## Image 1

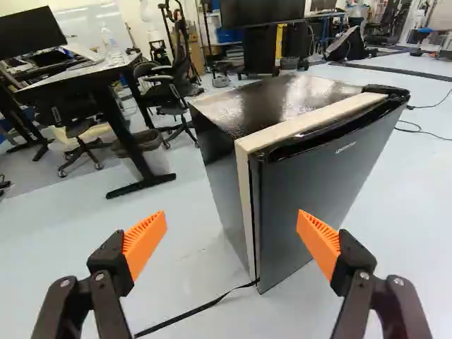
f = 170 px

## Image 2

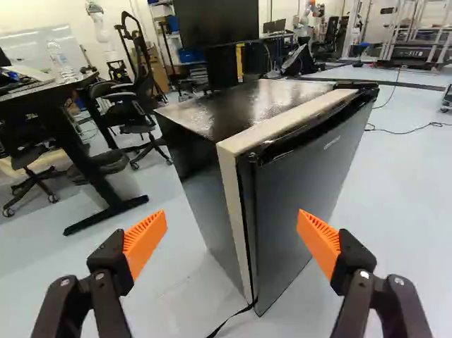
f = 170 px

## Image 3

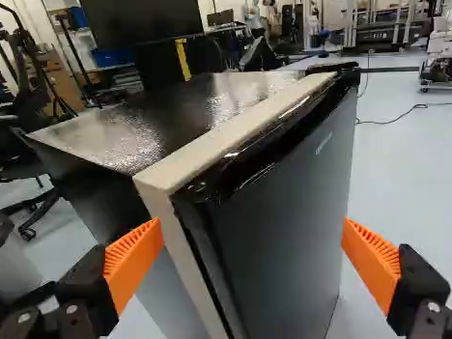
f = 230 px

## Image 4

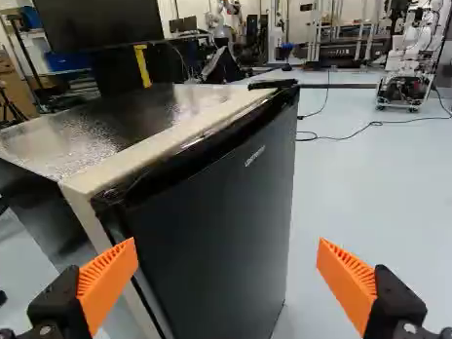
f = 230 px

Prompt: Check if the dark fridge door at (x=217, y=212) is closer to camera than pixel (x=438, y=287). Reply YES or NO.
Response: YES

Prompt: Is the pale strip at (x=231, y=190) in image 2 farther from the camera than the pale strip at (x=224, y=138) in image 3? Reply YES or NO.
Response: YES

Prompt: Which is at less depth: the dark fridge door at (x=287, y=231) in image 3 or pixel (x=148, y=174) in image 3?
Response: pixel (x=148, y=174) in image 3

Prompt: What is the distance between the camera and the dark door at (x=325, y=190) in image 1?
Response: approx. 46 cm

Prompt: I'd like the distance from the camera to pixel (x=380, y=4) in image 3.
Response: approx. 559 cm

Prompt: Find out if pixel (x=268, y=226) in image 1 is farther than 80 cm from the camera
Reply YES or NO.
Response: NO

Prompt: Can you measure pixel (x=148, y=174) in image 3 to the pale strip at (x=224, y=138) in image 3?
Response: approx. 8 cm

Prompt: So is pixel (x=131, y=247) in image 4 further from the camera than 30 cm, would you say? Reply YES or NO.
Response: NO

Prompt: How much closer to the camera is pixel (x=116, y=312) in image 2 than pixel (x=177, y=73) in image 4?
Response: 421 cm

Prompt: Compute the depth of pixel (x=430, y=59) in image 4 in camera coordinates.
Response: approx. 260 cm

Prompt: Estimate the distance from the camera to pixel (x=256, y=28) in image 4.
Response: approx. 780 cm

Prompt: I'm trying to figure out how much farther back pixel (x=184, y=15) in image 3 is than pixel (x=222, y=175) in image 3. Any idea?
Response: approx. 265 cm

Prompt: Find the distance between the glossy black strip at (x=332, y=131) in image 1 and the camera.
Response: approx. 34 cm

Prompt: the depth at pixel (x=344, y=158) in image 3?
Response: approx. 45 cm

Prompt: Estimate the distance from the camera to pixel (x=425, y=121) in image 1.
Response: approx. 183 cm

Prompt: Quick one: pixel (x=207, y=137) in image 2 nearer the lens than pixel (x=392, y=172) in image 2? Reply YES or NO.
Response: YES

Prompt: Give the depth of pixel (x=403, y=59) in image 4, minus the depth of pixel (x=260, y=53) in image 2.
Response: -109 cm

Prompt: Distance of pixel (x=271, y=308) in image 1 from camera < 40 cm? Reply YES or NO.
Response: NO

